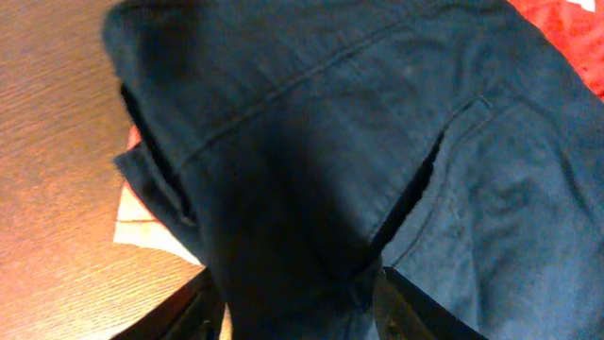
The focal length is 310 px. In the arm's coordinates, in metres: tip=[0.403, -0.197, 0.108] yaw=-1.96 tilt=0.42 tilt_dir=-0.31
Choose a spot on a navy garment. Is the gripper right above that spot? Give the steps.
Navy garment: pixel (372, 132)
Going straight down, the gripper lands at: (305, 222)
Offset right in the picture ≈ 0.043 m
Offset up in the picture ≈ 0.059 m
Picture right, in the arm's axes = (cos(yaw), sin(yaw)) = (cos(-1.96), sin(-1.96)) = (-0.379, -0.925)
Picture up, in the arm's axes = (-sin(yaw), cos(yaw)) = (0.925, -0.379)
Move = offset right · picture right + offset up · picture up = 0.043 · (-0.379, -0.925) + 0.059 · (0.925, -0.379) = (0.038, -0.062) m
Goal = tip + move = (0.403, -0.197) + (0.038, -0.062) = (0.441, -0.259) m
Length of the move = √(0.038² + (-0.062)²) = 0.073 m
Lined up (within 0.02 m)? 0.073 ≥ 0.02, so no
